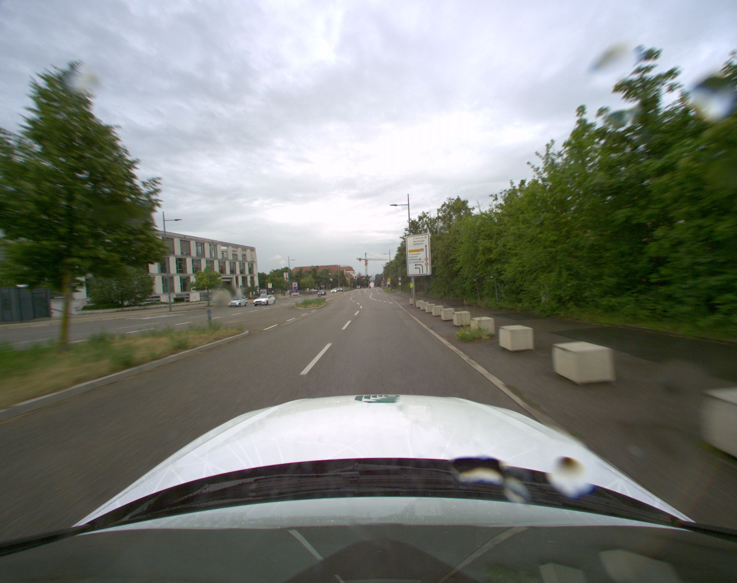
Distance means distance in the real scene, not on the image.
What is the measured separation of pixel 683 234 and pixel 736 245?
5.18 feet

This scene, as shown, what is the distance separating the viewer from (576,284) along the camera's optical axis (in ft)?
31.7

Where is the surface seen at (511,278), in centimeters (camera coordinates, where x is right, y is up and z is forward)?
(693, 57, 1387)

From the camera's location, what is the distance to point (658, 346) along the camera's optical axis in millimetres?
5426

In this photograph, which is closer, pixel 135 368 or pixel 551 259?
pixel 135 368

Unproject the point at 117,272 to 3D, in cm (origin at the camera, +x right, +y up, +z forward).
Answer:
(-747, 50, 803)

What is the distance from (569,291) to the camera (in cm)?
956

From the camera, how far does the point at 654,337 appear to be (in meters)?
6.04

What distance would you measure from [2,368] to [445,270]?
2197cm

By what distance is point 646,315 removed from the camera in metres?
7.59

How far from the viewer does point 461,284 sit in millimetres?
21650

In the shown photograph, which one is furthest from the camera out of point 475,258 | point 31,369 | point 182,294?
point 182,294

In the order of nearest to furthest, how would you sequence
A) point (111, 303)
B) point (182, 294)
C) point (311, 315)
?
point (311, 315)
point (111, 303)
point (182, 294)

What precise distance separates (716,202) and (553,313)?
5.50 meters

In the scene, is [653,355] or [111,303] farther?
[111,303]

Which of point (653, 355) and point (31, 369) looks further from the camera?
point (31, 369)

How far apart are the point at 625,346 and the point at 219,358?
8.74 m

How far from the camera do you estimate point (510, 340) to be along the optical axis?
19.6 feet

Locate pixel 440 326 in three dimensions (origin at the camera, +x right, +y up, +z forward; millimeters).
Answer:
(2465, -1343, 10236)

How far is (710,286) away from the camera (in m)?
5.98

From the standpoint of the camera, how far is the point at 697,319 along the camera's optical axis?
230 inches

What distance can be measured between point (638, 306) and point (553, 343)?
5610mm

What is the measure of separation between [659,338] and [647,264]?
416 centimetres
